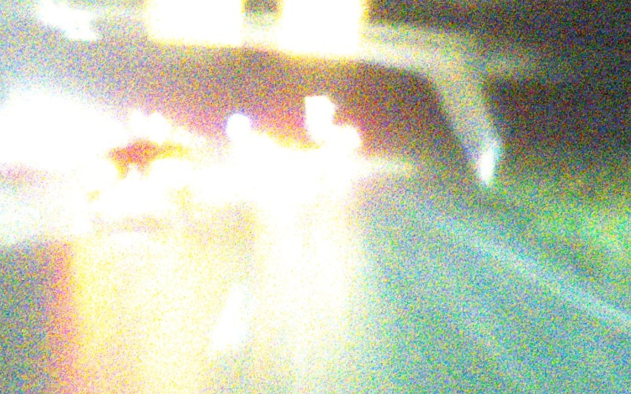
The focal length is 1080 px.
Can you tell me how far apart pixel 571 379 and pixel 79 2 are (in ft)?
126

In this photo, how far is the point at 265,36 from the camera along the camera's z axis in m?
44.8

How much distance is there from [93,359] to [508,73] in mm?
46741

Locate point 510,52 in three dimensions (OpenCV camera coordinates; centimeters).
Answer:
(957, -674, 5210)

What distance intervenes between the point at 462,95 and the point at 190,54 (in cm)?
1439

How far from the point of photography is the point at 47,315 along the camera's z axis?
9457 millimetres

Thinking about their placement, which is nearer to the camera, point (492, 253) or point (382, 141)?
point (492, 253)

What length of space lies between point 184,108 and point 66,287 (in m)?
33.7

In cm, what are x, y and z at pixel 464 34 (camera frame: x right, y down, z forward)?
(684, -712, 4894)

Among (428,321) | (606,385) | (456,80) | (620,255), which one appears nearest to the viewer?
(606,385)

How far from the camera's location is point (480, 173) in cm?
4910

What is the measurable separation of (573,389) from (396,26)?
40.5 m

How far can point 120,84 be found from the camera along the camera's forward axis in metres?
43.6

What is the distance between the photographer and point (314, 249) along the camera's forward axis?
46935 millimetres

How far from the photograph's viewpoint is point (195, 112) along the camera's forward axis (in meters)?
44.4

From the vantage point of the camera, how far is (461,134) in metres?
53.2

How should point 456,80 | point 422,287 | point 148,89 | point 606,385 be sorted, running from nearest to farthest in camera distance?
point 606,385 < point 422,287 < point 148,89 < point 456,80

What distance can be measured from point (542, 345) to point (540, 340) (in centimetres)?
11

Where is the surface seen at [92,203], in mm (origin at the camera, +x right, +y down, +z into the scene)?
(-3583, 86, 17571)

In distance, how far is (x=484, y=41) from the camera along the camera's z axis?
4905 centimetres

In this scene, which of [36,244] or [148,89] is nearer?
[36,244]

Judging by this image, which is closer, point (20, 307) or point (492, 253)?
point (20, 307)

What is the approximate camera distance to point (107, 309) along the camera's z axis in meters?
9.63
